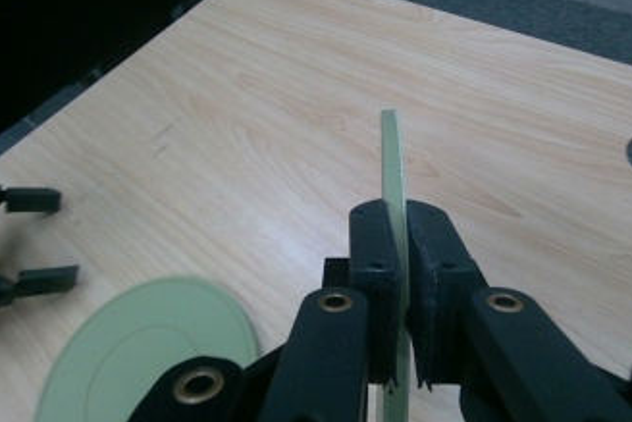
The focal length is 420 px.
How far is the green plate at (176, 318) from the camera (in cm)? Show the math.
Real span ≈ 15.0 cm
Edges: (37, 412), (235, 300)
Span in the image = sqrt((235 - 37)^2 + (412 - 300)^2) = 227 px
Distance from the camera = focal length * real span / span in the image = 420 * 15.0 / 227 = 27.8 cm
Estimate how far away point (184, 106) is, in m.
0.44
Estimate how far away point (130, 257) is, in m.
0.35
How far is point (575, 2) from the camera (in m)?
1.27
